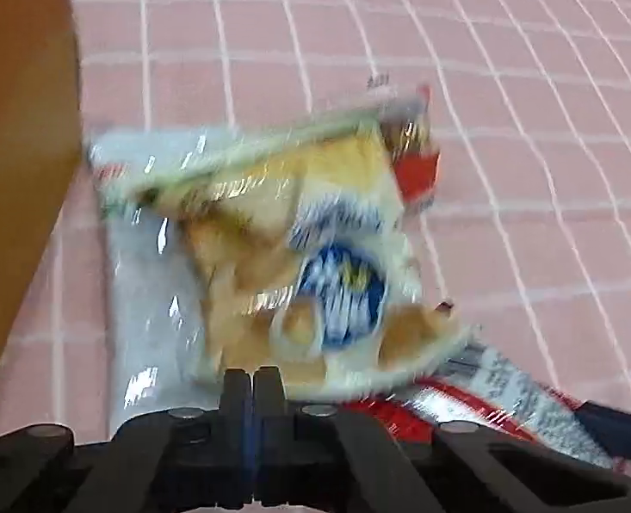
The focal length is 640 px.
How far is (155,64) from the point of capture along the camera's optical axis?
29.3cm

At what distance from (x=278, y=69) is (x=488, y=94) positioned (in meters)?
0.118

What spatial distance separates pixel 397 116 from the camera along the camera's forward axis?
265 mm

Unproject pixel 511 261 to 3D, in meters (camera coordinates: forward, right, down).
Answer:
(0.282, 0.089, 0.003)

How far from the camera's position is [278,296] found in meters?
0.198

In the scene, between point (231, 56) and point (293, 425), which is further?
point (231, 56)

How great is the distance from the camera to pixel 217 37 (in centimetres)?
31.1

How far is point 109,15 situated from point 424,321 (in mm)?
225

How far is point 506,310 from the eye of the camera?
10.57 inches

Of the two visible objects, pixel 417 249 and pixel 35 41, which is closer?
pixel 35 41

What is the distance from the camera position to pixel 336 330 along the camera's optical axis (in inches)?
7.95

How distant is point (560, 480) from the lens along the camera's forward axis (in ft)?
0.272

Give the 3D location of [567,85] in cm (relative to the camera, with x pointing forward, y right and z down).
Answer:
(36.1, 15.6, -10.2)

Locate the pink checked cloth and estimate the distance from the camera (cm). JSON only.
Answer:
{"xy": [555, 104], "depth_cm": 34.9}

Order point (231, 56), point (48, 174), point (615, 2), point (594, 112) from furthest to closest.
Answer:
1. point (615, 2)
2. point (594, 112)
3. point (231, 56)
4. point (48, 174)

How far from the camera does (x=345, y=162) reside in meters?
0.222

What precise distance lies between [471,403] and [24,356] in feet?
0.520

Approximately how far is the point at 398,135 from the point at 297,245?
0.087 meters
